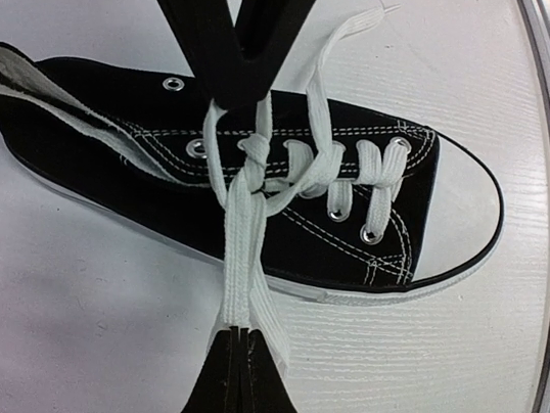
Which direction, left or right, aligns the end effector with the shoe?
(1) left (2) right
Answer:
2
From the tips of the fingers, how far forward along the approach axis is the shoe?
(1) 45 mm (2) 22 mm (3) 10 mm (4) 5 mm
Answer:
1
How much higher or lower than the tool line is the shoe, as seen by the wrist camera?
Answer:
up: 10 mm
